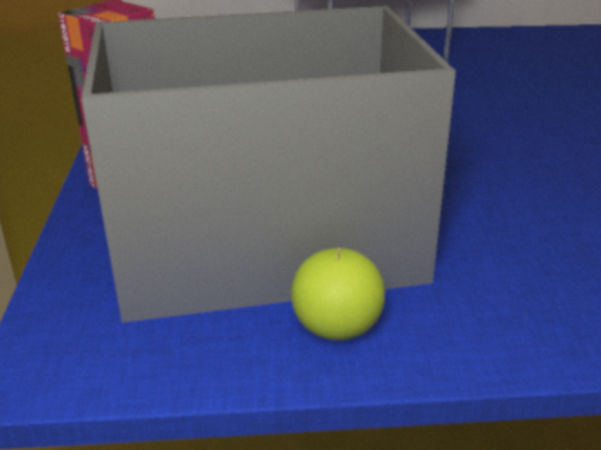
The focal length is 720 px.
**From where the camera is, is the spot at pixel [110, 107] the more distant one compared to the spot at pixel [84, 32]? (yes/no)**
No

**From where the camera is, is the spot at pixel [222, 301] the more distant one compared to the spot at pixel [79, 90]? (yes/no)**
No

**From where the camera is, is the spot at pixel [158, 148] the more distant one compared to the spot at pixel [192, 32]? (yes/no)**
No

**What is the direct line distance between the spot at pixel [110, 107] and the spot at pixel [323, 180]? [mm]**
188 mm

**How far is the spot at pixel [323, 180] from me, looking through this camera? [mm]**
625 mm

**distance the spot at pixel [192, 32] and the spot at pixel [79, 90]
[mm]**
166 mm

